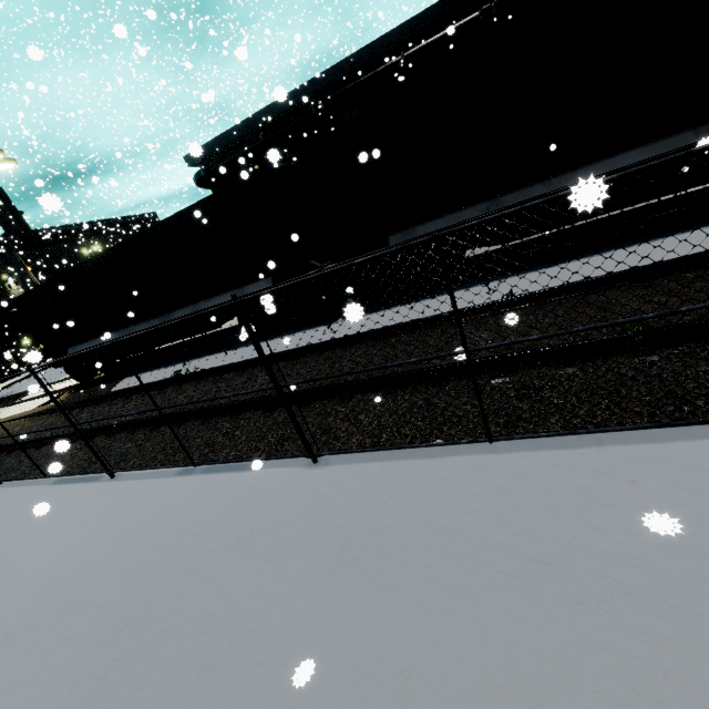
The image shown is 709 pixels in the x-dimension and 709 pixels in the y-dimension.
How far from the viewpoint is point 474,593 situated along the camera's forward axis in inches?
107

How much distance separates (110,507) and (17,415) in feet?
42.2

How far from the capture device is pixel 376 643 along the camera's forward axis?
2.64 metres

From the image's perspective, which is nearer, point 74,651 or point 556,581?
point 556,581

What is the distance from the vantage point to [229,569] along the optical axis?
11.3ft

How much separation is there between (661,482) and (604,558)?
763mm

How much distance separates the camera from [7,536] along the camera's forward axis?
555 centimetres

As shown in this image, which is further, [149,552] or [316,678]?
[149,552]

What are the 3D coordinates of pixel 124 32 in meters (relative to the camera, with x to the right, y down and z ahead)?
(-2.85, -3.99, 4.39)

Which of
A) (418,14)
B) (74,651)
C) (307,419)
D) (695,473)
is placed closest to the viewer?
(695,473)

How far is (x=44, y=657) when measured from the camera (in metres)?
3.32

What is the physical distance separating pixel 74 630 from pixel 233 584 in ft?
5.64

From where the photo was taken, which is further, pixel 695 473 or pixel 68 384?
pixel 68 384

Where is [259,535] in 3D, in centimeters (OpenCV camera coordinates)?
(-97, 185, 362)

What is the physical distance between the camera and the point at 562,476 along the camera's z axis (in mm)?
3055

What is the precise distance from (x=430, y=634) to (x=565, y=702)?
0.86 metres

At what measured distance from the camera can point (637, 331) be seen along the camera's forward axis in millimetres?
3807

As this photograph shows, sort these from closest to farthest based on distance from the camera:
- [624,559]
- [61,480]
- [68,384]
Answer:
[624,559]
[61,480]
[68,384]

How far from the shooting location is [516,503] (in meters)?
3.06

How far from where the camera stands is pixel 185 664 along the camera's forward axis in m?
3.00

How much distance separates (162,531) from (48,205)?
3733mm

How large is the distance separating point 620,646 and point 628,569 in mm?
509

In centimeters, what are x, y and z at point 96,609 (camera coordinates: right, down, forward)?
(-265, 263, 365)
